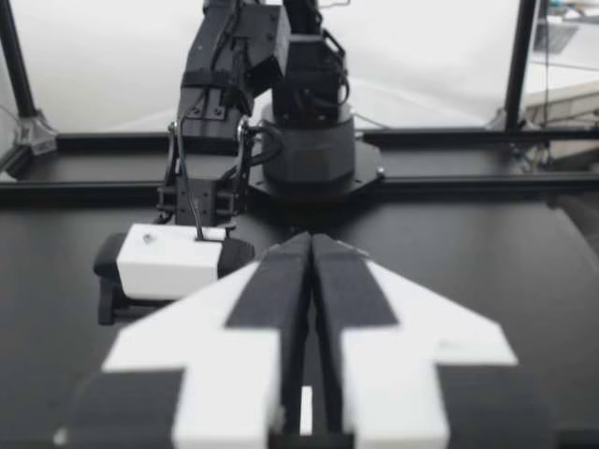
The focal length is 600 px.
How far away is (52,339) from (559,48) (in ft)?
3.768

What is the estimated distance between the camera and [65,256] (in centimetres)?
65.6

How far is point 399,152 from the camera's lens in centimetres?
88.4

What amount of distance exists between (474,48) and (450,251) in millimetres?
403

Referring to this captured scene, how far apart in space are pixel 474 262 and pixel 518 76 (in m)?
0.371

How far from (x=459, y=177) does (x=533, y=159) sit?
17.2 centimetres

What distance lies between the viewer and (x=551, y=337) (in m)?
0.535

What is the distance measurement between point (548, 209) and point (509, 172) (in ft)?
0.349

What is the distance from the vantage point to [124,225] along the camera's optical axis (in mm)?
712

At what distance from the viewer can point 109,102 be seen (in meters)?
0.955

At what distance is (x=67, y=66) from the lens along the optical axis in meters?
0.911

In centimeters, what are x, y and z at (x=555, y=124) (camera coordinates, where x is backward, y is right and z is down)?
(-103.8, 41.3, -16.9)

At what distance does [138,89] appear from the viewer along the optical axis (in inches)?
37.67

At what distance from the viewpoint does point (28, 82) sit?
2.876ft

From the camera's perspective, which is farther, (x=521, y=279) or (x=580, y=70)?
(x=580, y=70)

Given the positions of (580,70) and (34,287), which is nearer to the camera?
(34,287)

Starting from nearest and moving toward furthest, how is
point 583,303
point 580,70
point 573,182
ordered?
point 583,303 < point 573,182 < point 580,70

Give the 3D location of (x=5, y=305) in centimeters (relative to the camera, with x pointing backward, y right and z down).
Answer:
(-58.4, -30.7, 8.2)

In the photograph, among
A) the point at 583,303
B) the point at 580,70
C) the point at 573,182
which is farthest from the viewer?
the point at 580,70

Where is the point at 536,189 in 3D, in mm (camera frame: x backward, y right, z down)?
(-774, 283, -42)

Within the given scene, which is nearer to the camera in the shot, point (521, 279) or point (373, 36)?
point (521, 279)

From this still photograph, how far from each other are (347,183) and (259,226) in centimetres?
12.3

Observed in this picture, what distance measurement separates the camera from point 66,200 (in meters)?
0.767
